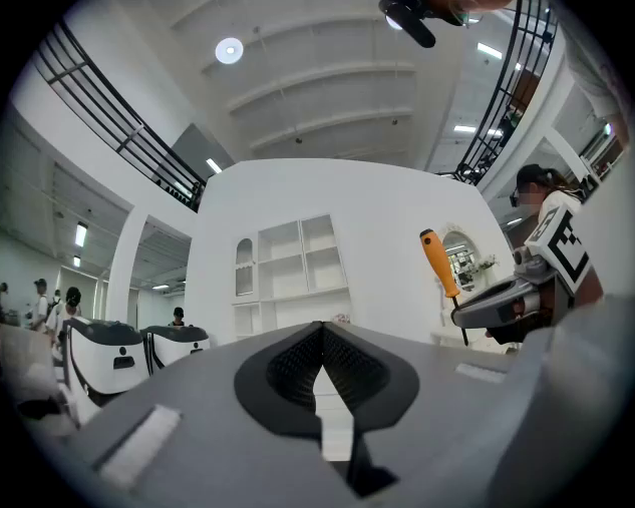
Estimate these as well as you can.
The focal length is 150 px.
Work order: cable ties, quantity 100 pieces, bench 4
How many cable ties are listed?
100 pieces.
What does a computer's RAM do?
RAM temporarily holds the data and programs a computer is currently using.
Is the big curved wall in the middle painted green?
No, the big curved wall in the middle is white.
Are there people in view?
Yes, several.
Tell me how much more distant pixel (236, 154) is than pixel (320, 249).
around 2.17 metres
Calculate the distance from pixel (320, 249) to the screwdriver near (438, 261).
around 1.00 metres
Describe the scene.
A wide fisheye view shows a bright indoor space with white walls, a high ceiling and black railings on an upper level. Black gripper jaws fill the lower middle, and a tool is held by another gripper on the right. Several people are in the room, along with shelving and black-and-white machines or cases on the left.
